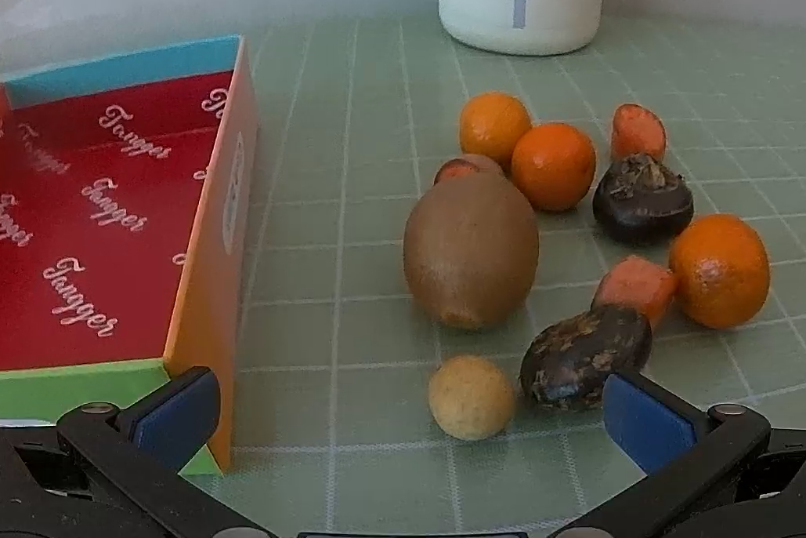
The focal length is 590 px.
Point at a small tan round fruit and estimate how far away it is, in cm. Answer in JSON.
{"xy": [471, 397], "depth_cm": 16.1}
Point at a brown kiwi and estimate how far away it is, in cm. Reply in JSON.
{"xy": [471, 249], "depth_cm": 19.0}
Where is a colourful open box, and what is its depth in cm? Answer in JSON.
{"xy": [23, 232], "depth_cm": 25.7}
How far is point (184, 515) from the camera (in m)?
0.064
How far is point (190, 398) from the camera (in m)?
0.111
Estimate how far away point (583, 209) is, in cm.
26.1
